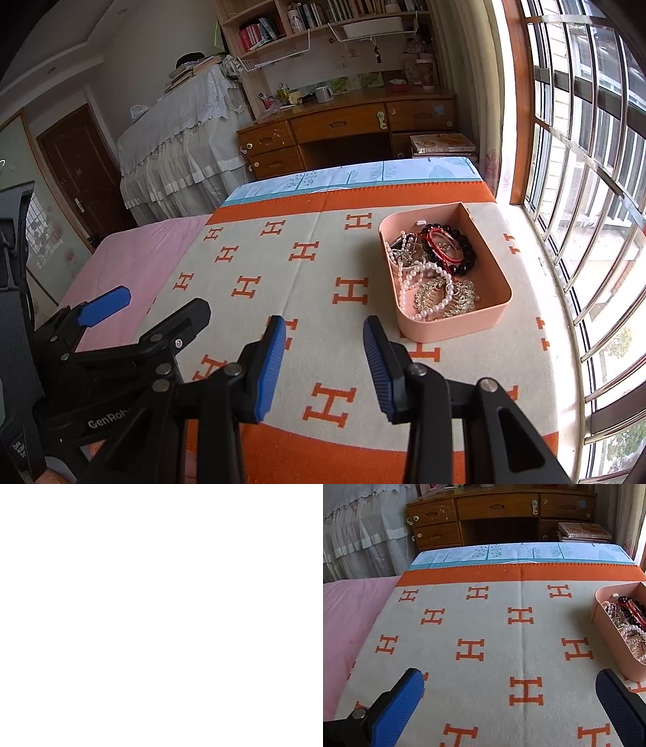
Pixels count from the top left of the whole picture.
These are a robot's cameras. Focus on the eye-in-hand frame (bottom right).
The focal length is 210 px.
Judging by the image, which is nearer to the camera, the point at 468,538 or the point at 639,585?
the point at 639,585

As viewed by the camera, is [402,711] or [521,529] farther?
[521,529]

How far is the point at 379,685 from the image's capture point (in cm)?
30.5

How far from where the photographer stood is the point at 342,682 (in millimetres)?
464

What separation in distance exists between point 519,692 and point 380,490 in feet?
4.80

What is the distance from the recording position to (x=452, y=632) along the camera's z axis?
369 millimetres

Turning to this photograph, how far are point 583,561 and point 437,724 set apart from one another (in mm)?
499

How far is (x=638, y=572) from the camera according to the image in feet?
1.38

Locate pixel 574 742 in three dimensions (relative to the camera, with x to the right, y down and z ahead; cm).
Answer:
(10.7, 15.9, 20.1)

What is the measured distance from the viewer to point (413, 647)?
14.06 inches

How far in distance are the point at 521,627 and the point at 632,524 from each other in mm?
695

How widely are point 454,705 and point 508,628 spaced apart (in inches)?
6.36

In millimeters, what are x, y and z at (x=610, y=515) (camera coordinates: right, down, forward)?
(663, -541, 852)

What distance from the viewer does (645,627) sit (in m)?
0.28

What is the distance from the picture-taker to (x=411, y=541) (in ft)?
4.55

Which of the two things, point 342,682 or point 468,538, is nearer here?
point 342,682

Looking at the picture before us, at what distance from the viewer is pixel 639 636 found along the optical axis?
0.28 meters
